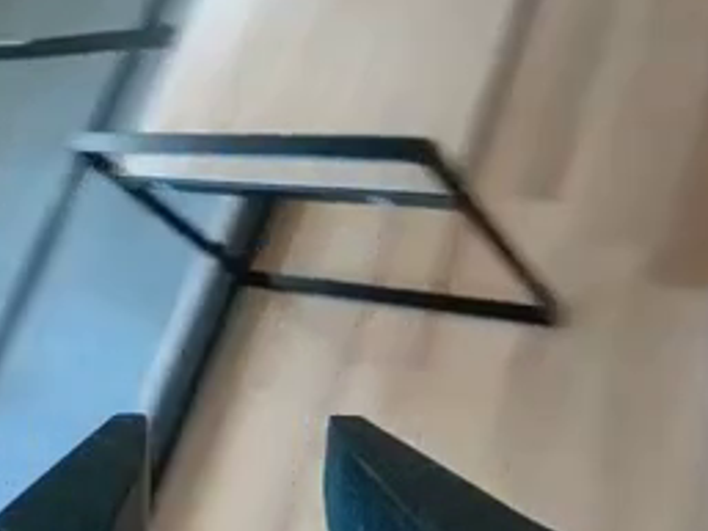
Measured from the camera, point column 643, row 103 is 21 in away.
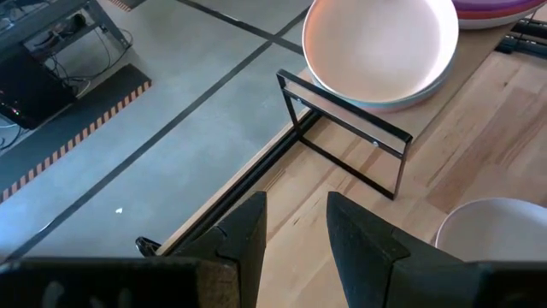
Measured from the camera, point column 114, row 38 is 106 in away.
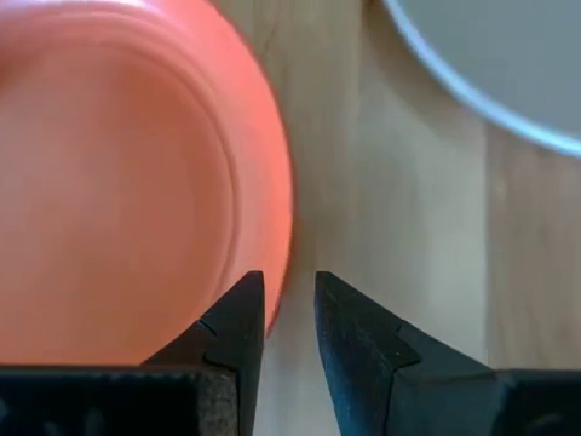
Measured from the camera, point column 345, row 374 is 3 in away.
